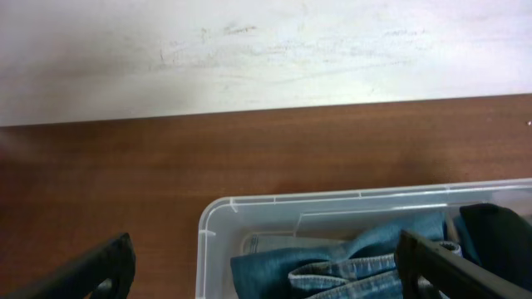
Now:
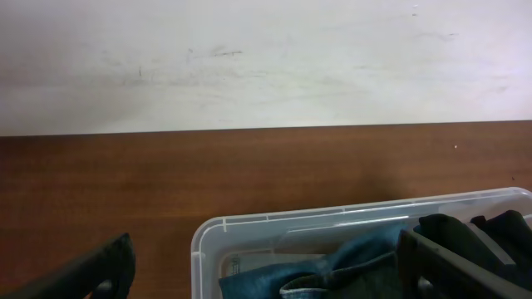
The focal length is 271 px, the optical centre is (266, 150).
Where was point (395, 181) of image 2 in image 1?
[441, 164]
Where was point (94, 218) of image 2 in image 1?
[133, 196]
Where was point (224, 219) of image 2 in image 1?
[231, 199]
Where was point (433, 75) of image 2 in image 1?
[492, 34]
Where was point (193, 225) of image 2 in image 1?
hidden
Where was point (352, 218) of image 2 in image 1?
[372, 203]
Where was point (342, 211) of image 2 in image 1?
[358, 195]
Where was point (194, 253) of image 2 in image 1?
[201, 231]
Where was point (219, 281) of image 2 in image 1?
[231, 260]
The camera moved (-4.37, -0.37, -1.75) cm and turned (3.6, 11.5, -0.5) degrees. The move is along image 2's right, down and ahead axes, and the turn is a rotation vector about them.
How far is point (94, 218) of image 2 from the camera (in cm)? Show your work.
Match in image 1: (133, 196)
Lens distortion: small
With the camera's turn undone = (133, 196) rotated by (-3.6, -11.5, 0.5) degrees = (54, 220)
Shift in x = 54 - 94 = -40 px
Pixels from centre = 54 - 266 = -212 px
Depth = (focal length * move right - pixels from centre * move ahead) / shift = (271 * (-4.37) - (-212) * (-1.75)) / (-40) = (-1184.27 - 371) / (-40) = -1555.27 / (-40) = 38.9 cm
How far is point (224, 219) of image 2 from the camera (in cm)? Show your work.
Match in image 1: (231, 199)
Lens distortion: small
With the camera's turn undone = (231, 199) rotated by (-3.6, -11.5, 0.5) degrees = (172, 219)
Shift in x = 172 - 224 = -52 px
Pixels from centre = 172 - 266 = -94 px
Depth = (focal length * move right - pixels from centre * move ahead) / shift = (271 * (-4.37) - (-94) * (-1.75)) / (-52) = (-1184.27 - 164.5) / (-52) = -1348.77 / (-52) = 25.9 cm
